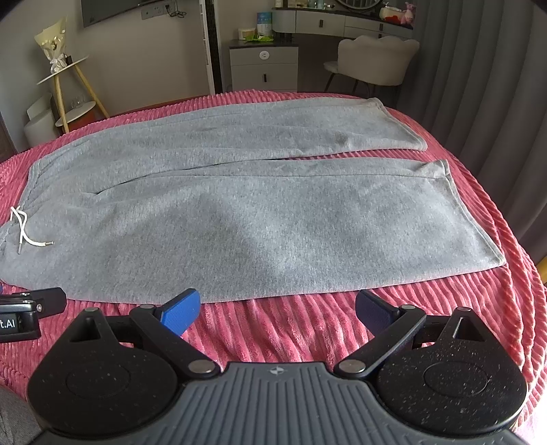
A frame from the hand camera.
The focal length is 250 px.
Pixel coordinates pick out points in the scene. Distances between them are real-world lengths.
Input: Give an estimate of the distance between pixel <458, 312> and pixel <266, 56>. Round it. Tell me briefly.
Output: Roughly 1.5 m.
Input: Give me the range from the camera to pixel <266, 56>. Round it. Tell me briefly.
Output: Roughly 1.2 m.
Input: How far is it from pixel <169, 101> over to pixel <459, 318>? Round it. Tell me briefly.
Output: They're about 2.1 m apart.
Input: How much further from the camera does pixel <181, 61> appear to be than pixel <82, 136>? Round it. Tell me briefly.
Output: By about 1.0 m.
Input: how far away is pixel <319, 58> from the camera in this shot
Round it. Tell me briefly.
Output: Maybe 1.3 m.
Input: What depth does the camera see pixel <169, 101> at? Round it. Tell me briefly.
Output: Somewhere near 1.7 m.
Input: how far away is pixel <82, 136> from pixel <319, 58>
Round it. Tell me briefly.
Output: approx 1.4 m
